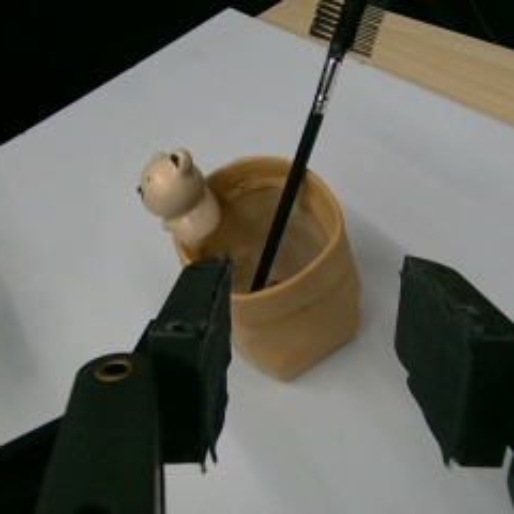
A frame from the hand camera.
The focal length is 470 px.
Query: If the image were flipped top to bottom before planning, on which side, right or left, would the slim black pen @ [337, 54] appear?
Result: Right.
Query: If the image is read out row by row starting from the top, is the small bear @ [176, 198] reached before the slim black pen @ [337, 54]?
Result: No.
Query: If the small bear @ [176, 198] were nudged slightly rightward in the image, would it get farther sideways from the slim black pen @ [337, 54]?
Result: No.
